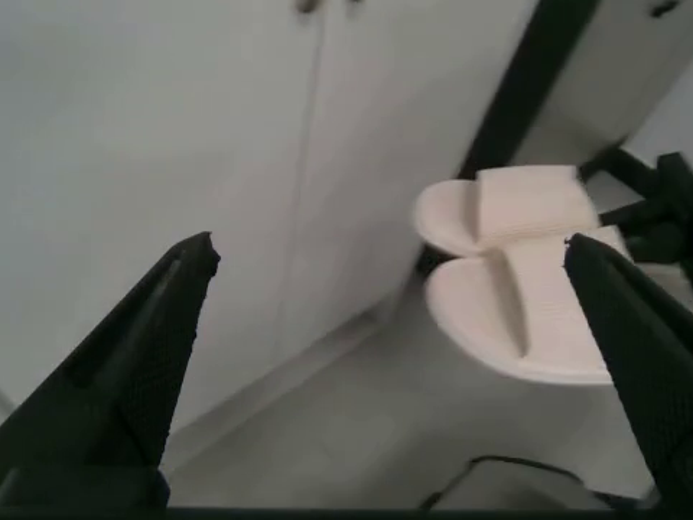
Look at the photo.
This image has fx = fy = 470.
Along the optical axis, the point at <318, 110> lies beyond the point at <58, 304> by 56 millimeters.
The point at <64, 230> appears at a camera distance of 186 millimeters.
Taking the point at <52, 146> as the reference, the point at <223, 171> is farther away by 64 millimeters.
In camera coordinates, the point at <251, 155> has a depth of 239 millimeters.
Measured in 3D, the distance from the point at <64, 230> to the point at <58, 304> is 36 millimeters.
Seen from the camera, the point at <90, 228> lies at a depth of 194 millimeters.
